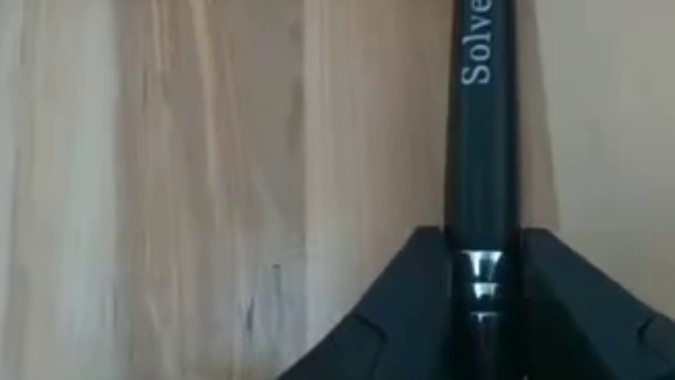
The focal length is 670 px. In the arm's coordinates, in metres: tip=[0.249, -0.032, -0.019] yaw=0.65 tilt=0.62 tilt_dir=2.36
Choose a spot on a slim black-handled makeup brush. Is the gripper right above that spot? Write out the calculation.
Slim black-handled makeup brush: pixel (479, 79)
Where the gripper would land: (487, 263)
Error right in the picture ~ -0.001 m
Error up in the picture ~ 0.026 m
Picture right, in the arm's axes = (cos(yaw), sin(yaw)) = (cos(0.65), sin(0.65)) = (0.796, 0.605)
Picture up, in the arm's axes = (-sin(yaw), cos(yaw)) = (-0.605, 0.796)
Move = error right * picture right + error up * picture up = -0.001 * (0.796, 0.605) + 0.026 * (-0.605, 0.796) = (-0.017, 0.020) m
Target = tip + move = (0.249, -0.032) + (-0.017, 0.020) = (0.232, -0.012) m
Length of the move = sqrt((-0.017)**2 + 0.020**2) = 0.026 m
Lined up (within 0.02 m)? 0.026 >= 0.02, so no
